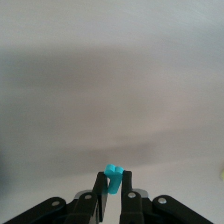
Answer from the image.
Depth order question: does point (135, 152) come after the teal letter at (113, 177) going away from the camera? yep
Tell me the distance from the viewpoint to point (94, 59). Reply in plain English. Estimated at 15.7 centimetres.
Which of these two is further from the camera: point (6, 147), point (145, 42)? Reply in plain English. Point (6, 147).
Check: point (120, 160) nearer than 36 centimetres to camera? yep
